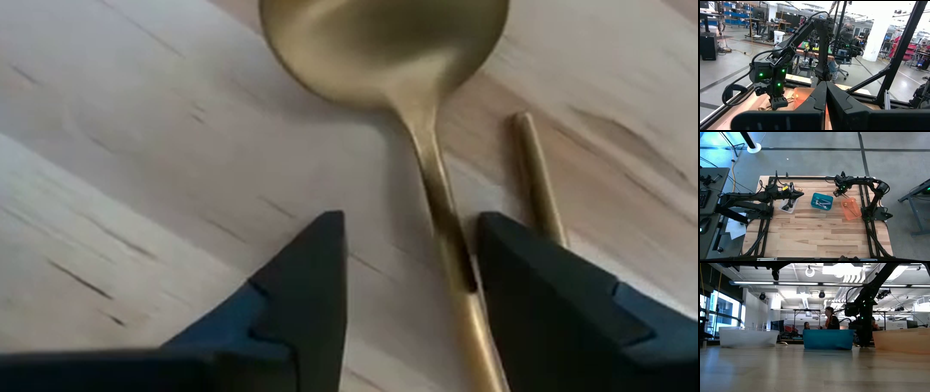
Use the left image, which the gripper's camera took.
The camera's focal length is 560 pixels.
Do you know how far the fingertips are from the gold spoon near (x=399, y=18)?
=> 4.5 cm
